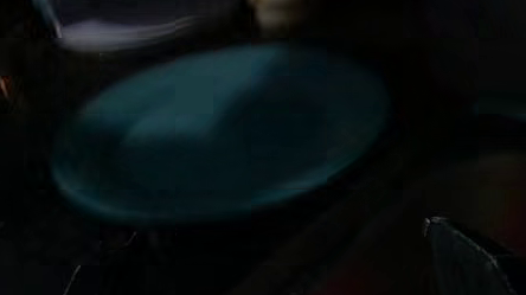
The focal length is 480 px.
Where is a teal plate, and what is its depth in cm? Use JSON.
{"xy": [225, 134], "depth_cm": 31.4}
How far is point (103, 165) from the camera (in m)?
0.293
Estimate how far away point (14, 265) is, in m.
0.258
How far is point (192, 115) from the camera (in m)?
0.342
